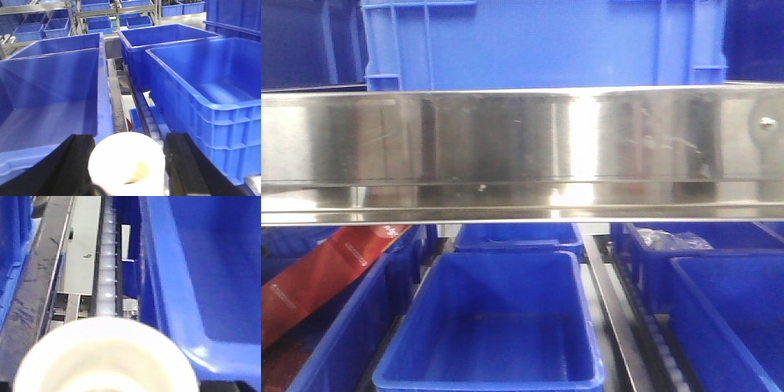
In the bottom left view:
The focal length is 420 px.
### What depth does the camera see point x=90, y=322 at?
about 10.3 cm

### Could you check which is nearer to the camera, point x=51, y=259 or point x=82, y=331?
point x=82, y=331

### Tell me which of point x=20, y=324 and point x=211, y=279 is more distant from the lens.
point x=211, y=279

### How much distance lies between point x=112, y=291 and point x=211, y=279, point to point?
about 12.5 cm

### I want to know how far point x=112, y=291 is from the camera.
about 53.5 cm

### Is point x=218, y=306 less than 78 cm away from where the picture was taken?
yes

